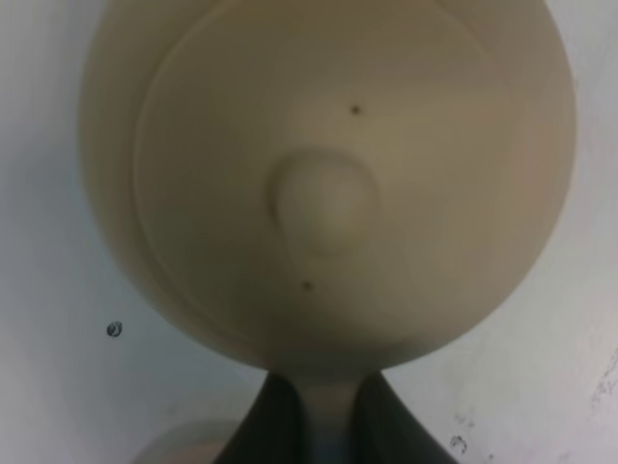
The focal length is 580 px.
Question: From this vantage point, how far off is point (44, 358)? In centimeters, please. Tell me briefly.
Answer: The depth of point (44, 358) is 24.6 cm.

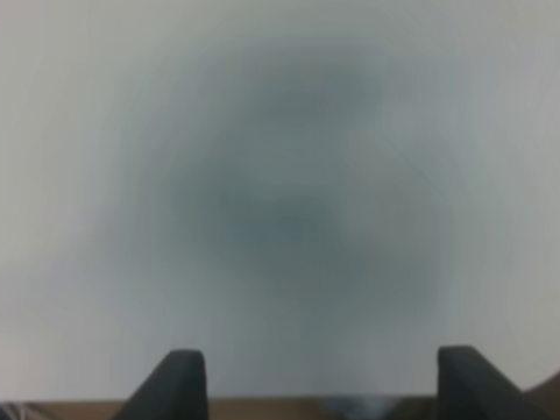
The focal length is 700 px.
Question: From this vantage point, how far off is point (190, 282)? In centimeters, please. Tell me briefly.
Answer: The depth of point (190, 282) is 30.9 cm.

